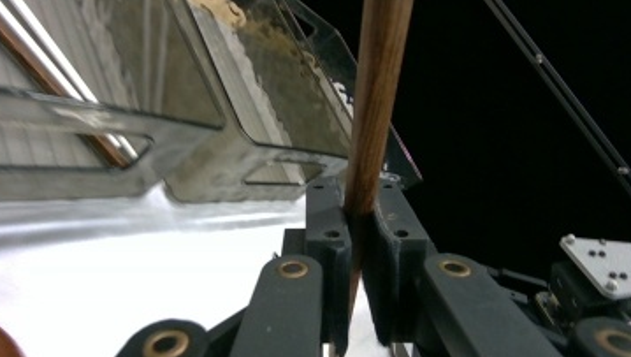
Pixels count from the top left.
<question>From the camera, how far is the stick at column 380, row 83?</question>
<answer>roughly 2.8 inches</answer>
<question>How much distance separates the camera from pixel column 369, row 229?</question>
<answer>roughly 3.6 inches</answer>
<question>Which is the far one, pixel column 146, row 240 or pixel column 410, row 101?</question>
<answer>pixel column 410, row 101</answer>
